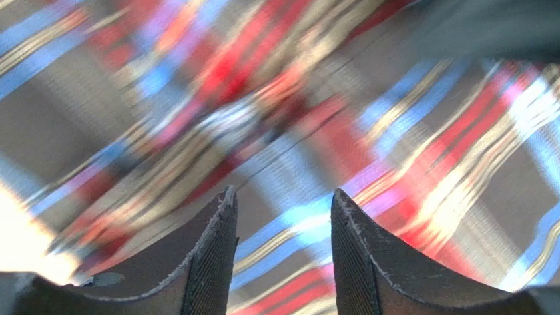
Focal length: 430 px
How far is the spot at pixel [424, 66] from the spot at pixel [366, 295] in meters? Format: JSON
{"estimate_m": 0.144}
Measure how far the spot at pixel [225, 277] and the spot at pixel [482, 221] are from each other. Measure in meters. Format: JSON
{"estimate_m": 0.151}
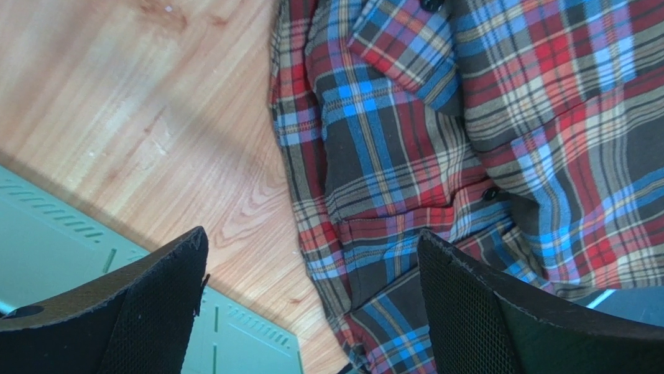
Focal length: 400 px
How far is the spot at pixel [495, 369] from the spot at pixel [518, 346] in meters? Format: JSON
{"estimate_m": 0.013}
Measure how far the spot at pixel [222, 5] and the spot at pixel [646, 204] are from each other. Measure in meters. Format: JSON
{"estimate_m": 0.298}
